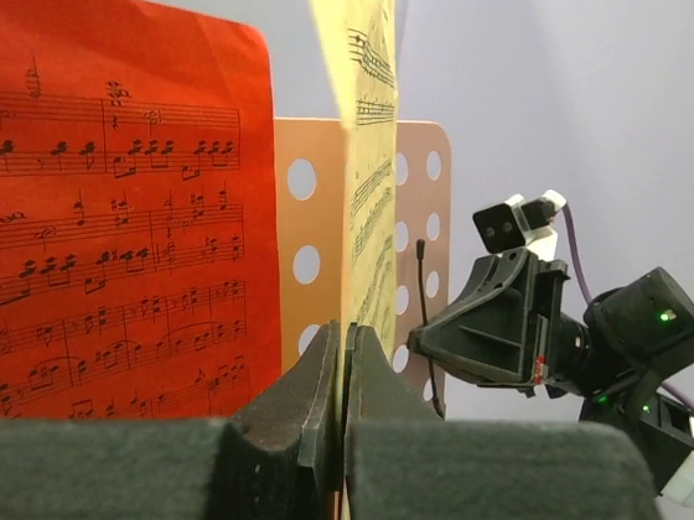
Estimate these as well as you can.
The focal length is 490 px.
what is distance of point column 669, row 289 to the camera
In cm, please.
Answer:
The depth is 33.1 centimeters.
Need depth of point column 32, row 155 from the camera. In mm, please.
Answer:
The depth is 144 millimeters.
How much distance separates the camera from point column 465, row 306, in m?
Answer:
Around 0.313 meters.
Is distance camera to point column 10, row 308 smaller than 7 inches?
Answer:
yes
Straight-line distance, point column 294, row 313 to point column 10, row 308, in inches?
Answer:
I'd say 4.9 inches.
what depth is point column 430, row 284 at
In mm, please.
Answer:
346 millimeters from the camera.
